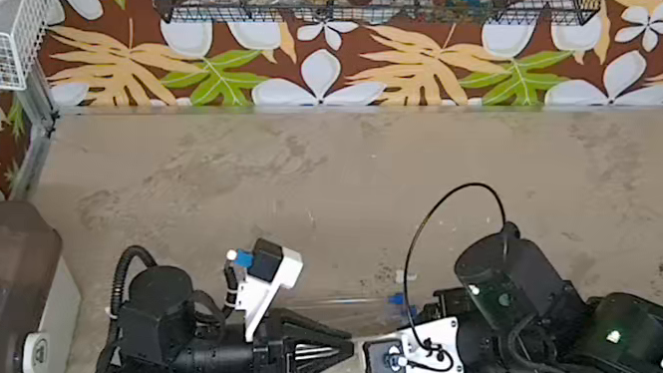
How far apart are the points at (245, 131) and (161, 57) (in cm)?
17.9
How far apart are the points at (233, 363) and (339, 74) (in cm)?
63.7
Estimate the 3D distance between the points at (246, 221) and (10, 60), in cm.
40.8
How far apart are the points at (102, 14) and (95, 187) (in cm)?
26.7
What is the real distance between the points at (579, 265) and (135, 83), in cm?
77.3
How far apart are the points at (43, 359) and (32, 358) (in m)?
0.022
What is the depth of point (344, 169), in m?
1.158
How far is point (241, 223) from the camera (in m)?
1.087
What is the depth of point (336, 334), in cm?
74.1
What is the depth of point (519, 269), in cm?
54.8
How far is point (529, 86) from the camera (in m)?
1.240
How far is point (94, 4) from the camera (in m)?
1.103
